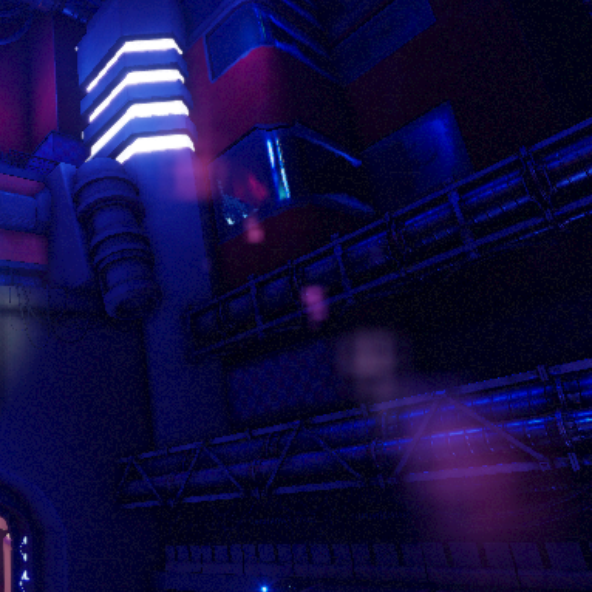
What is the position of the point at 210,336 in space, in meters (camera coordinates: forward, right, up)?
(25.81, -4.46, -2.00)

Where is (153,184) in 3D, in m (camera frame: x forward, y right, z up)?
(28.28, -8.35, 6.59)

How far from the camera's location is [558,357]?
2296cm

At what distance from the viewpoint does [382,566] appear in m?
15.7

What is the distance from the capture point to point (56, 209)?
84.2ft

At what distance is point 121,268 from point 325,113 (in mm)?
15656

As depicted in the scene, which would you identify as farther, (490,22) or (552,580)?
(490,22)

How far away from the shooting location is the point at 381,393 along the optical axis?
23041mm

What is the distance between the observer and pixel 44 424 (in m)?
21.5

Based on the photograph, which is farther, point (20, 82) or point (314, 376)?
point (20, 82)

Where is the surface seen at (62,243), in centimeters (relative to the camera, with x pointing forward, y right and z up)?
(2483, -1199, 276)

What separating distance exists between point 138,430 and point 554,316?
20.5m

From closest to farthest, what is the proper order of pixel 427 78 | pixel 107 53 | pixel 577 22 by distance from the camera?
pixel 427 78 < pixel 107 53 < pixel 577 22

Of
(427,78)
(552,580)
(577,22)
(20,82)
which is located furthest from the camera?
(577,22)

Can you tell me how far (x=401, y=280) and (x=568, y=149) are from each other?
23.1 ft

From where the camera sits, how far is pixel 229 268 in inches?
1074

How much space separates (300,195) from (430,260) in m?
10.1

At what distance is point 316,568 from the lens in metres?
17.2

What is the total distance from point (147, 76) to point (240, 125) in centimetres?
857

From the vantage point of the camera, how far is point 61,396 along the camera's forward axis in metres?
22.4

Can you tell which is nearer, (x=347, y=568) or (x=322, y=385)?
(x=347, y=568)

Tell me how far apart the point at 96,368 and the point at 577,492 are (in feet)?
65.9

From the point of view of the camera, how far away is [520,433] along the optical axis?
11996 millimetres
